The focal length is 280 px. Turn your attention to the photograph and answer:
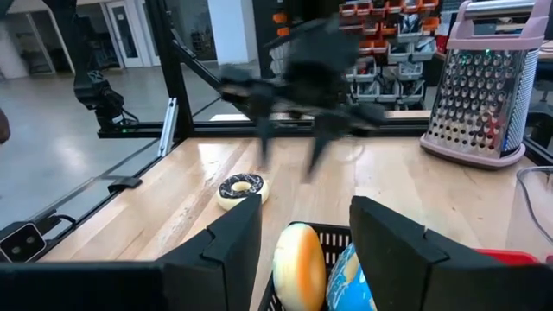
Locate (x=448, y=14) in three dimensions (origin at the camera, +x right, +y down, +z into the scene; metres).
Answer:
(1.239, -1.032, 1.996)

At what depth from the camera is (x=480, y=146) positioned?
18.20 inches

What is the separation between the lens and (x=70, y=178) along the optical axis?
7.918ft

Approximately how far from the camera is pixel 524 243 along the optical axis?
0.877 ft

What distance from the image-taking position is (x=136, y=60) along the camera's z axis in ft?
16.43

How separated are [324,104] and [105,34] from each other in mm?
5763

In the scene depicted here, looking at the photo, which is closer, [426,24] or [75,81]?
[75,81]

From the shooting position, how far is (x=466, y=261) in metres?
0.06

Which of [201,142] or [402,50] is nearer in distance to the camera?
[201,142]

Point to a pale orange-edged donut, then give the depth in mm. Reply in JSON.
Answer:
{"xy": [297, 276], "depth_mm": 241}

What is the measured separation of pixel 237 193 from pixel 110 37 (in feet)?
18.44

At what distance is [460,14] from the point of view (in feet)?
1.48

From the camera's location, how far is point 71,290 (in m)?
0.04

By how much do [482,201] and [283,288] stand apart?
0.33 m

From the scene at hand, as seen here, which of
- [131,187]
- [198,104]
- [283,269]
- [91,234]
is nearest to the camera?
[283,269]

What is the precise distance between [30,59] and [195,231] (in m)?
5.86

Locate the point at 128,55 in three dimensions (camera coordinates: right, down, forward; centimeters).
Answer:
(-267.6, -181.7, 496.7)

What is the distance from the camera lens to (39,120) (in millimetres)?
3915

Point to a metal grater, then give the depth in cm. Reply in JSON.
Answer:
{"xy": [488, 95], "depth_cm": 43.4}
